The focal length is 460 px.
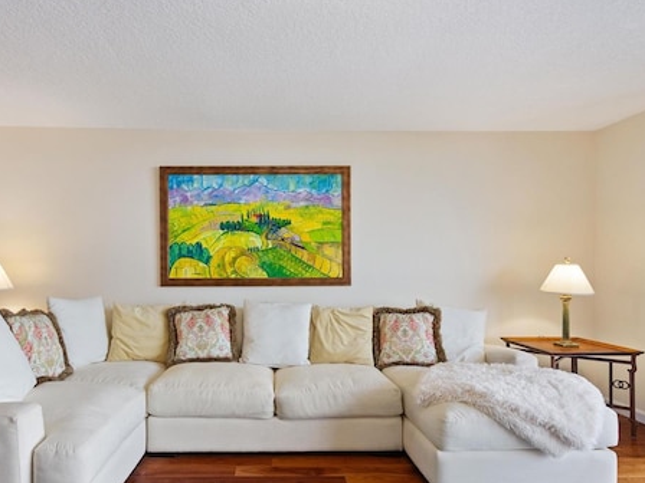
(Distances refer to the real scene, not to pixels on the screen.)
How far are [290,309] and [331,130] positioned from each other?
155 centimetres

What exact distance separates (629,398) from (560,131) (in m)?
2.18

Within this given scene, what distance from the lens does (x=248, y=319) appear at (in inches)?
134

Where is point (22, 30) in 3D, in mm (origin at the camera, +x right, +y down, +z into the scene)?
(-1447, -1016, 2108)

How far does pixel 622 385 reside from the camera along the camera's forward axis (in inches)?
150

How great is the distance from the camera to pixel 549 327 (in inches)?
161

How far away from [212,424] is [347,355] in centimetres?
112

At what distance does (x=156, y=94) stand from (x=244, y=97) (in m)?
0.58

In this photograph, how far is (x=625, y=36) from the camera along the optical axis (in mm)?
2505

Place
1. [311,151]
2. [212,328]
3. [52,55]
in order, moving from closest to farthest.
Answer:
1. [52,55]
2. [212,328]
3. [311,151]

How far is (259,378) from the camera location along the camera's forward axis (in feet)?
9.40

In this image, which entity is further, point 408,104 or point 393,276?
point 393,276

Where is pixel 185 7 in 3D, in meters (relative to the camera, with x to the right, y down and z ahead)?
(-0.61, -1.03, 2.01)

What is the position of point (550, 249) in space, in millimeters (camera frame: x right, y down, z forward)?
(1916, 77, 4134)

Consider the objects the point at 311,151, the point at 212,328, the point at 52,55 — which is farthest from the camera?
the point at 311,151

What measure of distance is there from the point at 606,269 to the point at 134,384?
3.81 m

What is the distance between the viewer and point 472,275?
404cm

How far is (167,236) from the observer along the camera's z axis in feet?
12.1

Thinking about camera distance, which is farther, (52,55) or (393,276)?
(393,276)

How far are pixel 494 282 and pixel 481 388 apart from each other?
175cm

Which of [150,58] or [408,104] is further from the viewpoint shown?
[408,104]

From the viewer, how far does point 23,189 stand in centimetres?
358

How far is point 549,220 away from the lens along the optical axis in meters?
4.15
